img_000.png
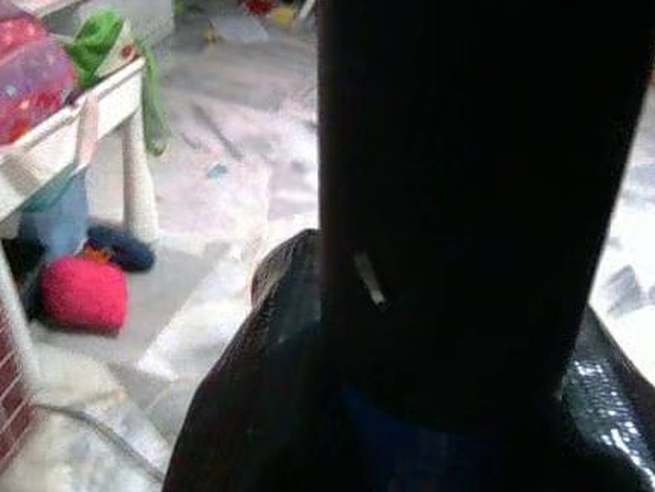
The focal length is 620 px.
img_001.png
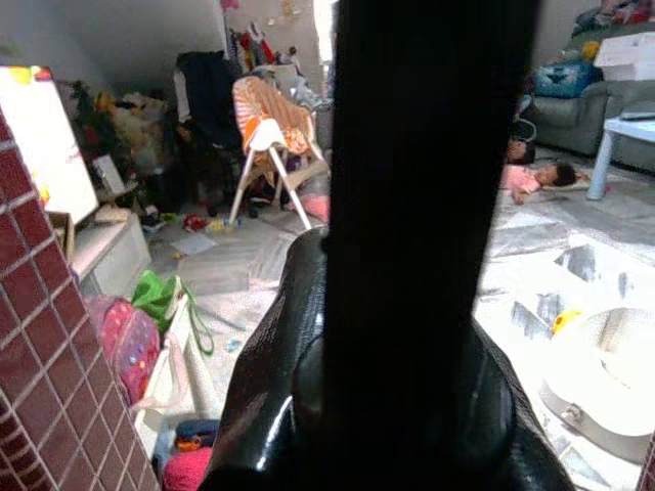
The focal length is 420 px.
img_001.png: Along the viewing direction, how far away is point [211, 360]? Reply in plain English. It's 53.0 in away.
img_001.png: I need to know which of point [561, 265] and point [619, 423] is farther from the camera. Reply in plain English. Point [561, 265] is farther.
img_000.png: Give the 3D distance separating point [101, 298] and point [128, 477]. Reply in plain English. Straight line: 12.5 in.
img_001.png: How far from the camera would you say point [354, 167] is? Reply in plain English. I'd estimate 2.3 in.
